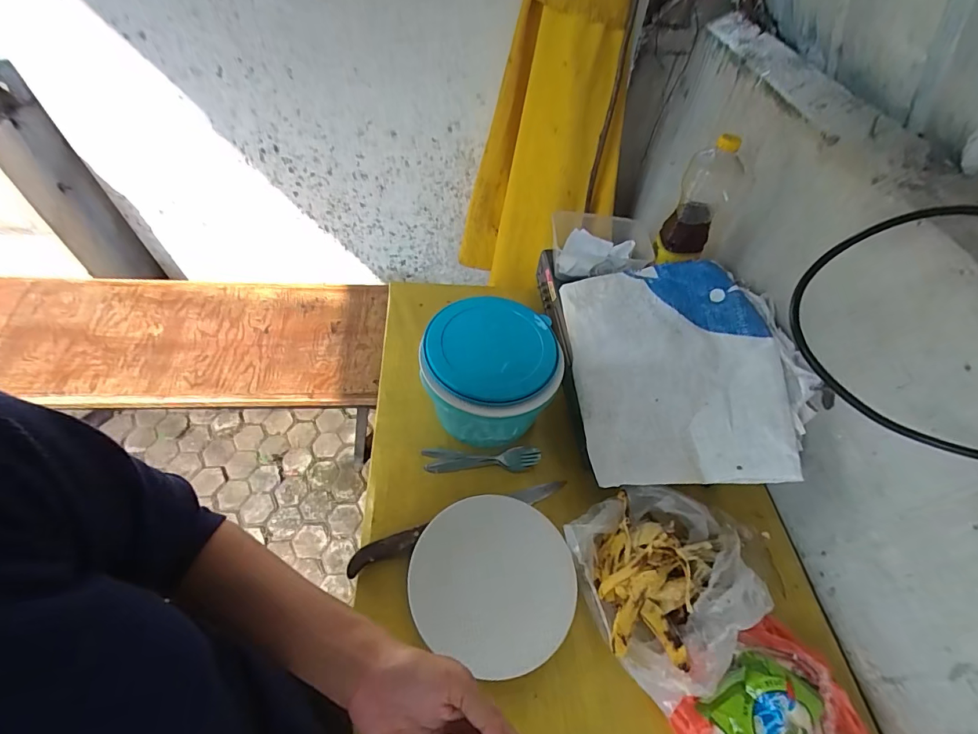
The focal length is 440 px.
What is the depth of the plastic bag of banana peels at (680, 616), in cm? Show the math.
Opposite edges: (613, 497), (713, 696)
Physical size ≈ 27.0 cm
Apparent size = √((713 - 613)² + (696 - 497)²) = 223 px
Distance = focal length × physical size / apparent size = 440 × 27.0 / 223 = 53.3 cm
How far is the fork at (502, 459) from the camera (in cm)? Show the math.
Opposite edges: (422, 455), (541, 453)
Physical size ≈ 17.7 cm
Apparent size = √((541 - 422)² + (455 - 453)²) = 119 px
Distance = focal length × physical size / apparent size = 440 × 17.7 / 119 = 65.4 cm
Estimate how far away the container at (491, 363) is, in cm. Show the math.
Opposite edges: (491, 295), (491, 447)
Physical size ≈ 23.1 cm
Apparent size = 447 - 295 = 152 px
Distance = focal length × physical size / apparent size = 440 × 23.1 / 152 = 66.9 cm
